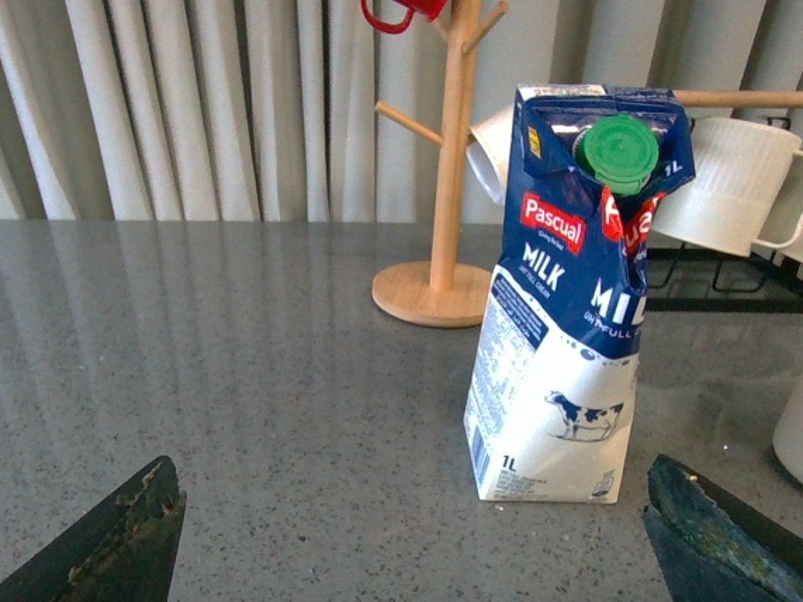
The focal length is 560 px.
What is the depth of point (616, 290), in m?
0.211
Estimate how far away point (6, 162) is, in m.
0.714
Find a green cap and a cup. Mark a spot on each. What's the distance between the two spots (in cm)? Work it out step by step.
Green cap: at (616, 151), depth ≈ 22.3 cm
Cup: at (744, 158), depth ≈ 43.2 cm
Offset in the image plane ≈ 21.0 cm
Depth offset = 43.2 - 22.3 = 20.9 cm
Distance = √(offset in the image plane² + depth offset²) = √(21.0² + 20.9²) = 29.6 cm
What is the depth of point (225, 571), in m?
0.261
